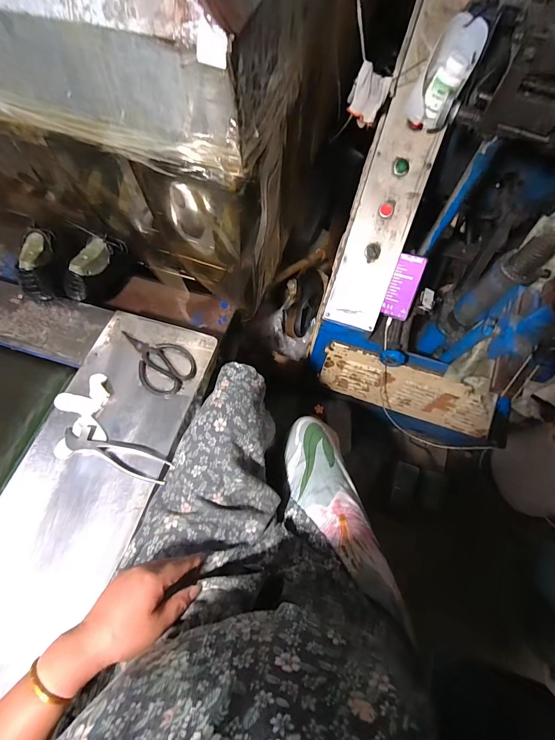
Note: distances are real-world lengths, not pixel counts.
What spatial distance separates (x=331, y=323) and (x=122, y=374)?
49.4 cm

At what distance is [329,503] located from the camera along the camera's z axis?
1.920ft

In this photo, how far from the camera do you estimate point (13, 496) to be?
0.545 meters

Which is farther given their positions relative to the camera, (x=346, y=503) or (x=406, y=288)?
(x=406, y=288)

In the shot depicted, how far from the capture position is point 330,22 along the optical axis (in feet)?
2.243

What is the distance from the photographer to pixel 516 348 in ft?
1.823

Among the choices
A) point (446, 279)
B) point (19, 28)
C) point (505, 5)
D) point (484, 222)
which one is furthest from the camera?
point (446, 279)

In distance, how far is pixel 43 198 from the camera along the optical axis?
784 millimetres

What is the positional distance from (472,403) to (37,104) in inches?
42.69

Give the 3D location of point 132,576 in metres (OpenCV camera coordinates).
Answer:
(-0.163, 0.233, 0.393)

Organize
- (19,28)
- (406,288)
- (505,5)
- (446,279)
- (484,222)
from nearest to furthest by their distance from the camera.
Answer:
(19,28), (505,5), (406,288), (484,222), (446,279)

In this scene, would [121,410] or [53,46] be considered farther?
[121,410]

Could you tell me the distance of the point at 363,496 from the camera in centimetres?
127.6

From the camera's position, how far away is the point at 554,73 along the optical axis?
1.554 feet

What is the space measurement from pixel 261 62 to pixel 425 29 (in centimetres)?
48.4

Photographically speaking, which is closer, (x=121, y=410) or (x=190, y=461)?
(x=190, y=461)

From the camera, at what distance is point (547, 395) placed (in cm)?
77.3

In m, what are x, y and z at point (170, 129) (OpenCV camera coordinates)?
(-0.140, -0.313, 0.452)

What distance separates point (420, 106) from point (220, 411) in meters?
0.686

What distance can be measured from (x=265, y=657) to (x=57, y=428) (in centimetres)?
50.7

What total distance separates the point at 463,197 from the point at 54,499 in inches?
36.06

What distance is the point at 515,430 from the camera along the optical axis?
1.246 meters

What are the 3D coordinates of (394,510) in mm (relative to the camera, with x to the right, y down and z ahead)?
(410, 495, 1224)
